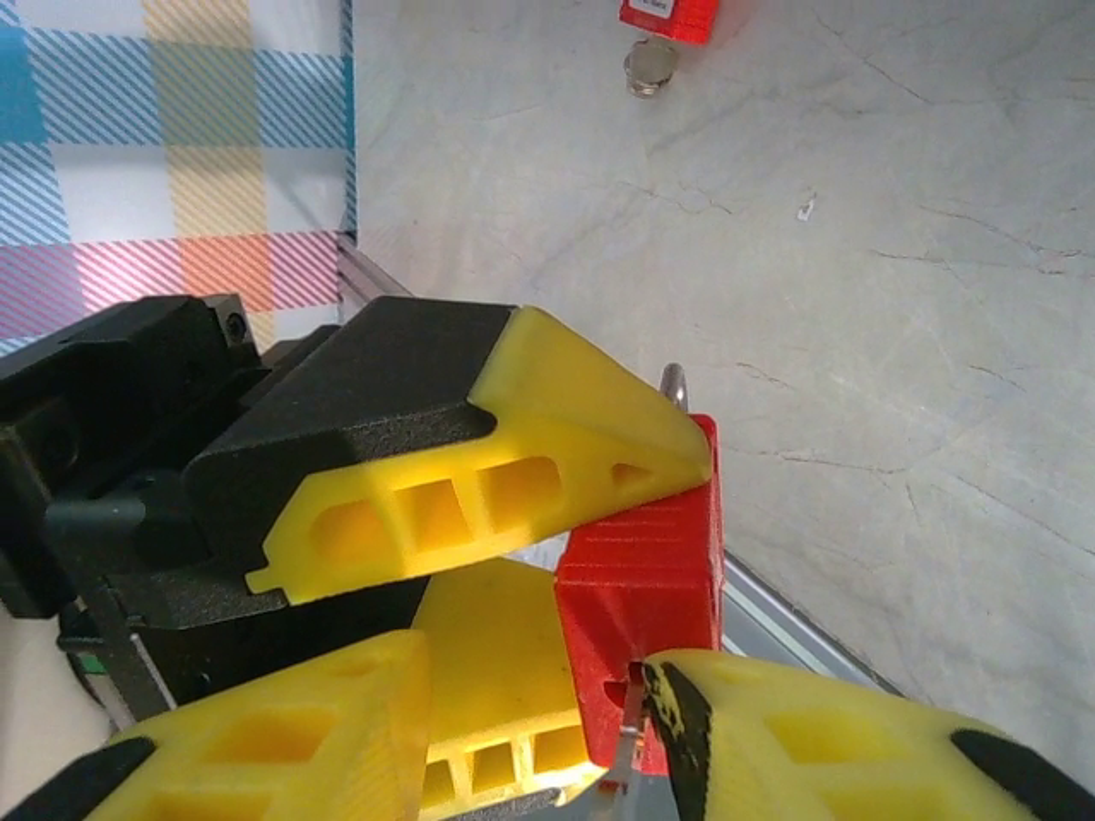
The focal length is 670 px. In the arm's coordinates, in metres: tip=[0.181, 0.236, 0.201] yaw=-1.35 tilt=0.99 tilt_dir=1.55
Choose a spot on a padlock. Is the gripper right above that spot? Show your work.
Padlock: pixel (642, 590)
Where the gripper would land: (582, 652)
Offset right in the image ≈ 0.010 m
Offset up in the image ≈ 0.013 m
Image right, in the arm's axes = (cos(yaw), sin(yaw)) = (cos(-1.35), sin(-1.35)) = (0.219, -0.976)
Image up, in the arm's axes = (-sin(yaw), cos(yaw)) = (0.976, 0.219)
Move = offset right * image right + offset up * image up = 0.010 * (0.219, -0.976) + 0.013 * (0.976, 0.219) = (0.015, -0.007) m
Target = tip + move = (0.181, 0.236) + (0.015, -0.007) = (0.196, 0.229) m
Length of the move = sqrt(0.015^2 + (-0.007)^2) = 0.017 m
Lined up (within 0.02 m)? 0.017 < 0.02, so yes
